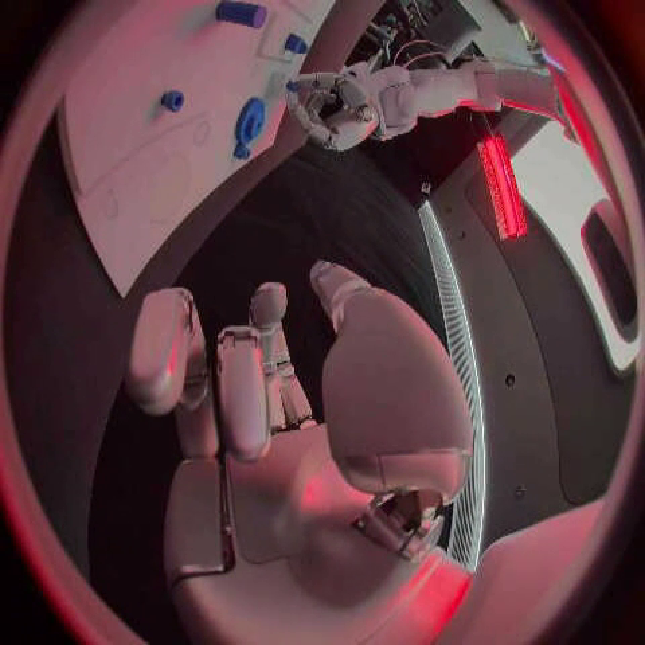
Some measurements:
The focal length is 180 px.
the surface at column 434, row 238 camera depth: 8.1 feet.
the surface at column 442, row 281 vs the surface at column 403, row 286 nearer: The surface at column 403, row 286.
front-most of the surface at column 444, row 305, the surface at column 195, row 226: The surface at column 195, row 226.
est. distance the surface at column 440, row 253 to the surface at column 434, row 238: 1.1 feet.
